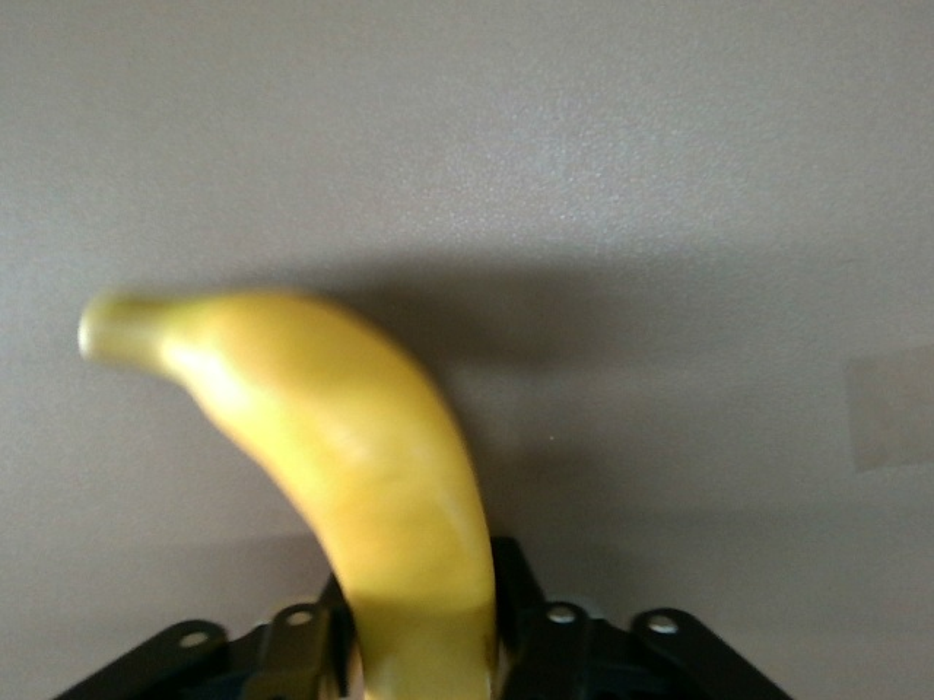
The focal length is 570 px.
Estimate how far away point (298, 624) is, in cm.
11.4
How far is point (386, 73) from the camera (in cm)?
13.0
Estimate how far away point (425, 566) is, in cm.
11.7
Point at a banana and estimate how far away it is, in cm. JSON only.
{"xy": [315, 394], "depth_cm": 11.0}
